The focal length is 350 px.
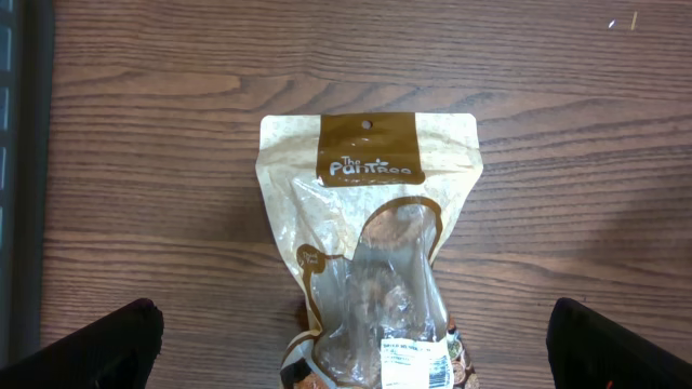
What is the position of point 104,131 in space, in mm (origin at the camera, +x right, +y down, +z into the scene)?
(-180, -47, 259)

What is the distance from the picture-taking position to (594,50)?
258mm

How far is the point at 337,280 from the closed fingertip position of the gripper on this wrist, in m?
0.142

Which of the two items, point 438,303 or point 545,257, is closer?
point 438,303

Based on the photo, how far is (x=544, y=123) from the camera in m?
0.259

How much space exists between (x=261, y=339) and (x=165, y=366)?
0.075m

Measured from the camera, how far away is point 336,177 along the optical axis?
22.7cm

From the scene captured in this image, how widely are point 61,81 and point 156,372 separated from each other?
228 millimetres

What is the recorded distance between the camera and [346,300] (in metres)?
0.235

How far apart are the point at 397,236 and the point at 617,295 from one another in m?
0.178

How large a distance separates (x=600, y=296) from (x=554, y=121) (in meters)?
0.135

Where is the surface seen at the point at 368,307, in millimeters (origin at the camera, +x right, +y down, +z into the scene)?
(14, 74, 232)

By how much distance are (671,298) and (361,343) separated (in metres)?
0.235

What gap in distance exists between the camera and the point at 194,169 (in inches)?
10.20

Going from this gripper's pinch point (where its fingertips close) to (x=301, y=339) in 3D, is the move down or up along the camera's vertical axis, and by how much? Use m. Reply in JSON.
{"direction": "down", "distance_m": 0.066}

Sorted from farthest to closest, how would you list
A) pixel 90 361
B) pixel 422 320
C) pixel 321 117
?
1. pixel 321 117
2. pixel 422 320
3. pixel 90 361

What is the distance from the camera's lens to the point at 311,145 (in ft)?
0.790

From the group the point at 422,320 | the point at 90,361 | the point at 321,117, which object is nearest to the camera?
the point at 90,361

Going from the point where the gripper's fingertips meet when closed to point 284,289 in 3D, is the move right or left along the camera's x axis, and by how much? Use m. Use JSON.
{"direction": "left", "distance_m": 0.045}

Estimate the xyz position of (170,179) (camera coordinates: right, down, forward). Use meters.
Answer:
(-0.131, -0.011, 0.259)

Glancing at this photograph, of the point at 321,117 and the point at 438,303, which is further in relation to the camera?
the point at 321,117

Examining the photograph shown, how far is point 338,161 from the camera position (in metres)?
0.232

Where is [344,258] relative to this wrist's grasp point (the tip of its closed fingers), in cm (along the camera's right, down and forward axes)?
(-0.1, 0.8, 13.5)

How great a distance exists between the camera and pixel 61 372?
65mm

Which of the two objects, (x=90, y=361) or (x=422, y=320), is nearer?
(x=90, y=361)

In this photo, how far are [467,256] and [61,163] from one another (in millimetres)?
310

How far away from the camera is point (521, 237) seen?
0.259m
